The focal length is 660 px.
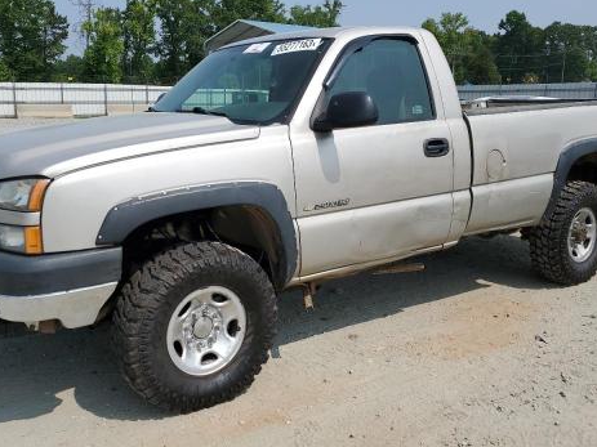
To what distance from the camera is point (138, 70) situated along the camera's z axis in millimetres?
61915

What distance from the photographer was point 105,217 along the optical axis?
10.0 ft

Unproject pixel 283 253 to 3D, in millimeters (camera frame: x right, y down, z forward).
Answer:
(-88, 167, 3707)

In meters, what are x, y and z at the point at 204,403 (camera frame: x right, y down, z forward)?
(-0.50, 0.96, 3.48)

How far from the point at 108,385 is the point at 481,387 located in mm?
2151

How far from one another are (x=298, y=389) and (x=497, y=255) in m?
3.61

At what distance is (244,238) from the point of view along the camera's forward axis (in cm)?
395

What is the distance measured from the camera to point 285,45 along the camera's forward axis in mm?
4255

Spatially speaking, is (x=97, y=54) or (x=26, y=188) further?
(x=97, y=54)

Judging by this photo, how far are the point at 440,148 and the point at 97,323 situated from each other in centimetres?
242

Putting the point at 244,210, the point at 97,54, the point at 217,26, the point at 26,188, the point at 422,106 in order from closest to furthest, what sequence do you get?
the point at 26,188
the point at 244,210
the point at 422,106
the point at 97,54
the point at 217,26

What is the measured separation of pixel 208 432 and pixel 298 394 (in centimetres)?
61

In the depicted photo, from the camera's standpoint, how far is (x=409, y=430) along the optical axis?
3319 mm

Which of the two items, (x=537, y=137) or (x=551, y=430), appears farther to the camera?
(x=537, y=137)

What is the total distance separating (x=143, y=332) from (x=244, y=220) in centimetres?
98

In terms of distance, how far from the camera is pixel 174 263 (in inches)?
130

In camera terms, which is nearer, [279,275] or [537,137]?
[279,275]

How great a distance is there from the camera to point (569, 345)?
4.39m

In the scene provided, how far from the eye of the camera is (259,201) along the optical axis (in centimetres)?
351

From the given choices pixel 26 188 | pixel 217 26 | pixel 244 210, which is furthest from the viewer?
pixel 217 26

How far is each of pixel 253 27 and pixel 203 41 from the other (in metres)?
37.5

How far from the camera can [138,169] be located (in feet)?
10.3

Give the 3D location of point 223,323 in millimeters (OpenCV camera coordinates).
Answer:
(-407, 546, 3560)
